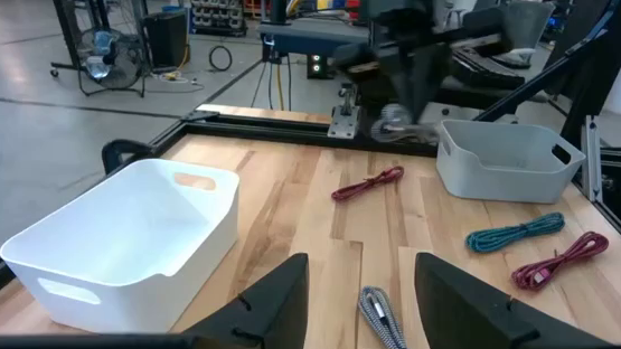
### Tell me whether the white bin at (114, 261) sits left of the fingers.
yes

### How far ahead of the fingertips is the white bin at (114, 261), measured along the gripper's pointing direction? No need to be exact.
around 0.26 meters

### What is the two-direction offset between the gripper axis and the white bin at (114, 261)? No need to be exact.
left: 0.25 meters and down: 0.14 meters

